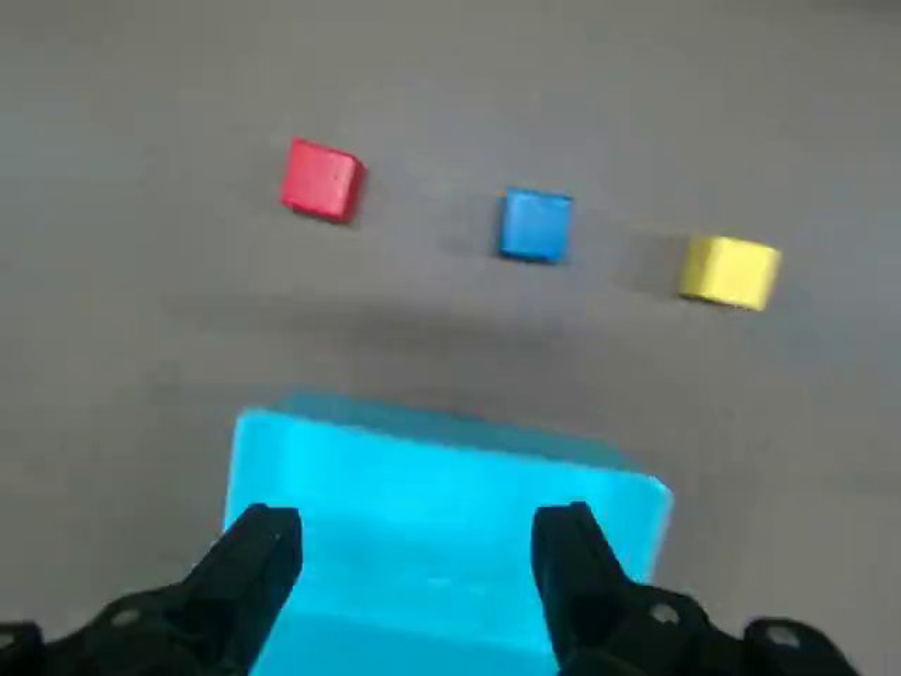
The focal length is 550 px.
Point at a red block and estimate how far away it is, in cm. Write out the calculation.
Location: (323, 179)
Endpoints: (285, 171), (361, 193)
Apparent span = √((361 - 285)² + (193 - 171)²) = 79 px
Actual span ≈ 6.1 cm
Depth = focal length × actual span / apparent span = 550 × 6.1 / 79 = 42.5 cm
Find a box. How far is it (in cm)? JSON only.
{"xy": [452, 493], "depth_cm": 50.4}
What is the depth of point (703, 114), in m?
0.454
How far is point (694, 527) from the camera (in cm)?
51.6
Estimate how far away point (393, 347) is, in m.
0.482
